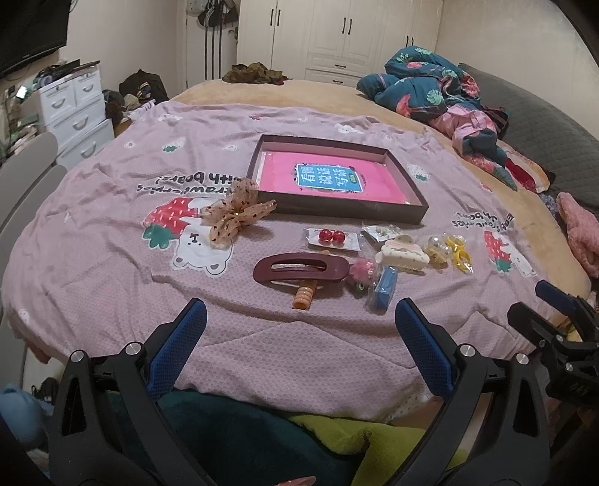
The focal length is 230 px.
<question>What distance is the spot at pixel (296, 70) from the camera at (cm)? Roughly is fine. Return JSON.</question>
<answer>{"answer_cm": 215}</answer>
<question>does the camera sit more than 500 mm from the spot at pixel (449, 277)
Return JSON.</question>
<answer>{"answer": false}</answer>
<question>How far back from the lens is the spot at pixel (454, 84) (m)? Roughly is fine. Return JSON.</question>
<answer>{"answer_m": 0.87}</answer>
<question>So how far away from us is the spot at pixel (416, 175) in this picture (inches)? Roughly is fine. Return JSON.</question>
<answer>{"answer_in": 19}</answer>
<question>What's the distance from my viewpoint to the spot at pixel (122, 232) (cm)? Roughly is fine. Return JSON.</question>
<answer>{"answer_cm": 27}</answer>
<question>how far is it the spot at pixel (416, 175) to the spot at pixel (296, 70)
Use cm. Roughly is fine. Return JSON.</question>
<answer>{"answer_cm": 245}</answer>
